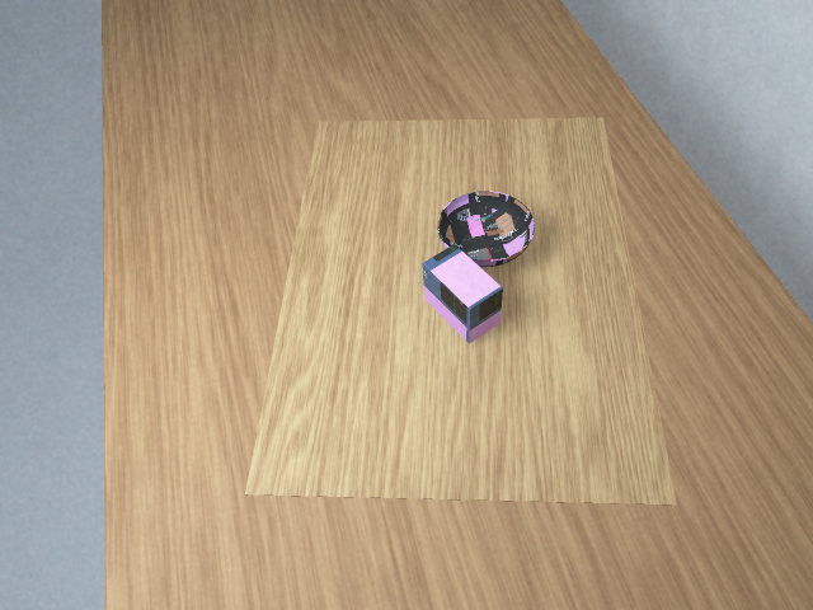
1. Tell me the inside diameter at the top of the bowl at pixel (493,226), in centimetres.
10
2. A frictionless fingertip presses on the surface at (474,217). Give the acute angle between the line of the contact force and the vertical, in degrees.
41
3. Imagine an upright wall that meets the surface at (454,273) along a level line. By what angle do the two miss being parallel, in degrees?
90
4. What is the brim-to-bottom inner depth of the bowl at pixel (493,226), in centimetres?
3
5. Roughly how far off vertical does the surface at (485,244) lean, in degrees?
90
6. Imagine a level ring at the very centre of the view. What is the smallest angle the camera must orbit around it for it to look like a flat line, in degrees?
52
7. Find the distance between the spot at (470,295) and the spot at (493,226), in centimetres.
15
